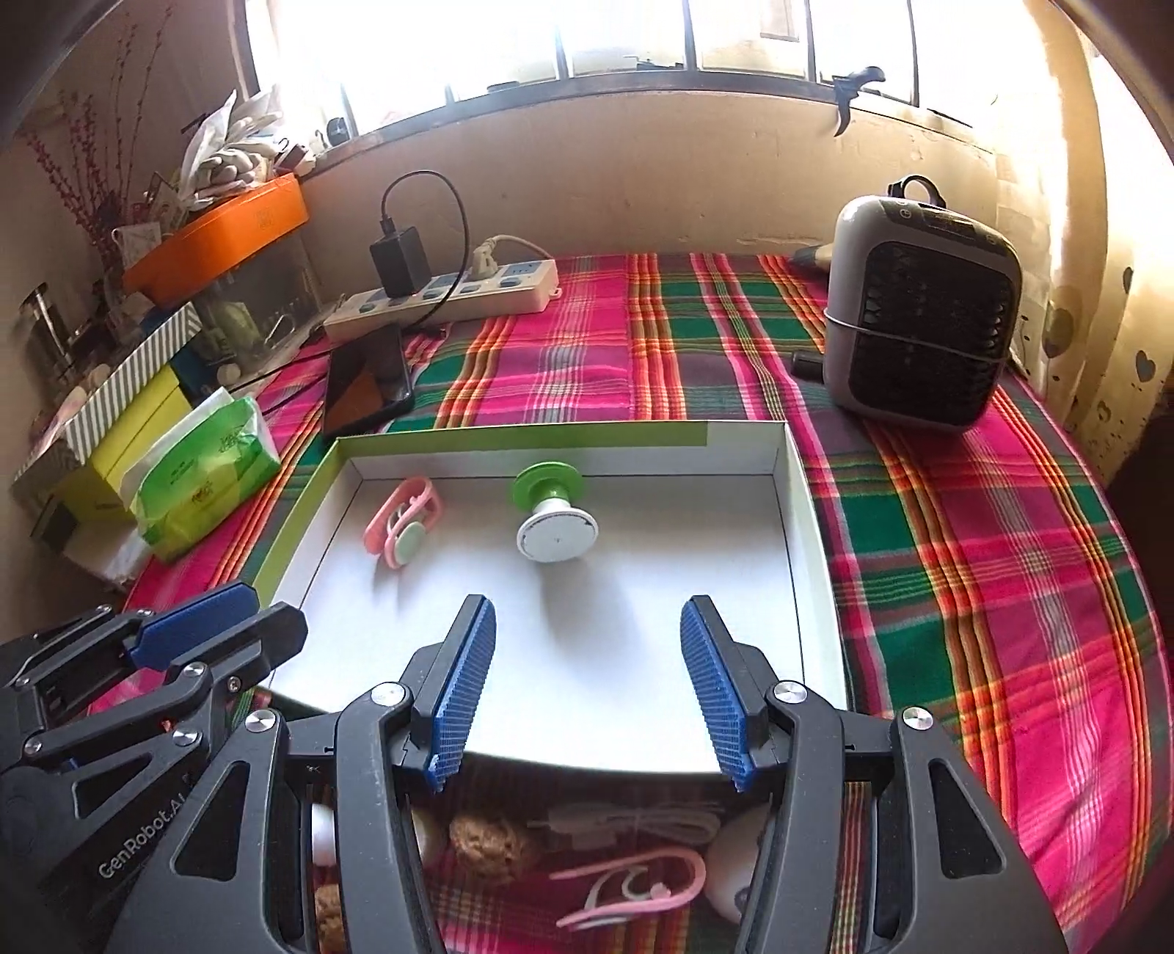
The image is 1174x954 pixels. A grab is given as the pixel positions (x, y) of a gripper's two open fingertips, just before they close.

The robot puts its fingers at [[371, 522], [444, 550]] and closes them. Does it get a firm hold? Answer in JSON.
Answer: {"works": true}

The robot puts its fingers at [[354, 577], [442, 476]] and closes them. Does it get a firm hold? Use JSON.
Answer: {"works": false, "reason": "blocked"}

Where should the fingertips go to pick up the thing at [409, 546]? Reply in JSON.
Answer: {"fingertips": [[371, 511], [456, 547]]}

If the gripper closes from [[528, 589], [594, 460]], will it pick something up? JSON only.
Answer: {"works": false, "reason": "blocked"}

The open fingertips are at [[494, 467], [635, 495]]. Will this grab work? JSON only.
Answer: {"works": false, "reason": "slips"}

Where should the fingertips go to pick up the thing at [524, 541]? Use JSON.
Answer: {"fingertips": [[501, 540], [616, 514]]}

